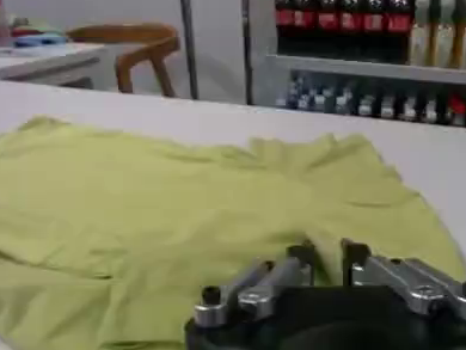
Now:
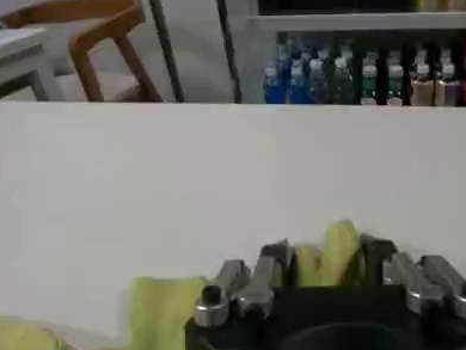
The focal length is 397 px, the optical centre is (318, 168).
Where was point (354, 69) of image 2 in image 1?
[352, 107]
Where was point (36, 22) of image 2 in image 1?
[86, 41]
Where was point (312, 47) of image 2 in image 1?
[319, 85]
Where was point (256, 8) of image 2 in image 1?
[275, 49]
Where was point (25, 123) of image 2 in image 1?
[101, 103]
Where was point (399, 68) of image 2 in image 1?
[390, 110]
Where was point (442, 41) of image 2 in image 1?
[431, 93]
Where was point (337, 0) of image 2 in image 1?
[343, 49]
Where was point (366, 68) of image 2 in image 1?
[362, 107]
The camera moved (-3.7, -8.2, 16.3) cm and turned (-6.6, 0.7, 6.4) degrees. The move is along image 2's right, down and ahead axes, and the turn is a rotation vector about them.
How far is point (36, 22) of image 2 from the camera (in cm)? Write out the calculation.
Match in image 1: (86, 41)
Lens distortion: too large to triangulate
Depth ≈ 155.6 cm
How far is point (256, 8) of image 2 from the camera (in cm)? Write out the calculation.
Match in image 1: (275, 49)
Lens distortion: small
With the camera's turn undone = (275, 49) rotated by (6.6, -0.7, -6.4) degrees = (252, 3)
Disparity in y = 3 - 8 = -5 px, too small to triangulate
Depth ≈ 109.6 cm
